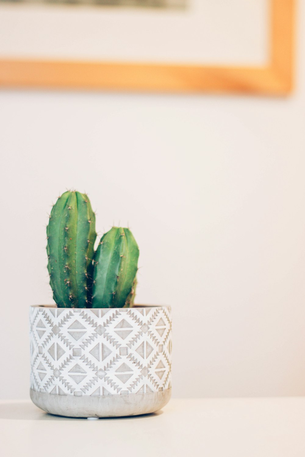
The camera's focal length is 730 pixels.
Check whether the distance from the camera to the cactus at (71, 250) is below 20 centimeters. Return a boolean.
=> False
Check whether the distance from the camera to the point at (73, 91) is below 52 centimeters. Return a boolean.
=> False
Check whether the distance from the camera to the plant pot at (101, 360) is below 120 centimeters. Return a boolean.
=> True
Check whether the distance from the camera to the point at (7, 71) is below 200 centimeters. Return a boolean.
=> True
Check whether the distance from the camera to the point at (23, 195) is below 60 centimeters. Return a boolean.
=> False
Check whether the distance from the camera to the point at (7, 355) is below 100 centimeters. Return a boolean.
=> True
